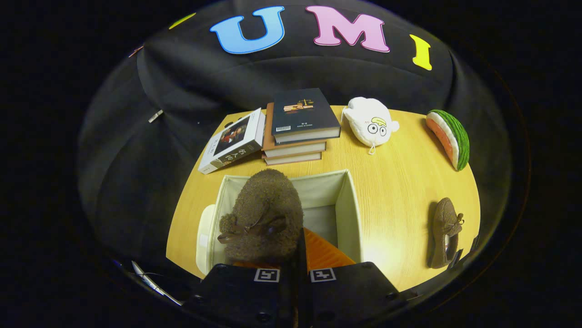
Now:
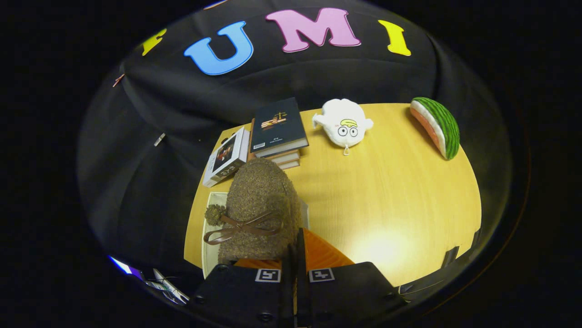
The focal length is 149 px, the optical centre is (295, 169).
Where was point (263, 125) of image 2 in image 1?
[285, 108]
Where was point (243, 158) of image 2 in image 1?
[259, 142]
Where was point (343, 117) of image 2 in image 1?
[374, 115]
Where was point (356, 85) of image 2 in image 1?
[377, 88]
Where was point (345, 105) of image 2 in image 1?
[373, 104]
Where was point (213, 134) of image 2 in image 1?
[216, 117]
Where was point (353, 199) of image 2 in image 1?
[378, 200]
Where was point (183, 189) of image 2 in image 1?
[172, 175]
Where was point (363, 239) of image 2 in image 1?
[388, 242]
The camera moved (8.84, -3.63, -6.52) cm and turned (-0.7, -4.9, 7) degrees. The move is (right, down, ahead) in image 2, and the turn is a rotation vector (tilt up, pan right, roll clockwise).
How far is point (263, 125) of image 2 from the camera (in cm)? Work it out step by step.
Same point in image 1: (285, 108)
Lens distortion: too large to triangulate
Depth: about 46.9 cm
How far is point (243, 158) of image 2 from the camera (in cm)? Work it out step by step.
Same point in image 1: (259, 142)
Lens distortion: small
Without the rotation = (259, 142) rotated by (0.7, 4.9, -7) degrees = (269, 144)
Shift in x = 269 - 243 = 26 px
Pixels from centre = 269 - 295 = -26 px
Depth = (focal length * move right - pixels from centre * move ahead) / shift = (149 * 8.84 - (-26) * (-6.52)) / 26 = (1317.16 - 169.52) / 26 = 1147.64 / 26 = 44.1 cm
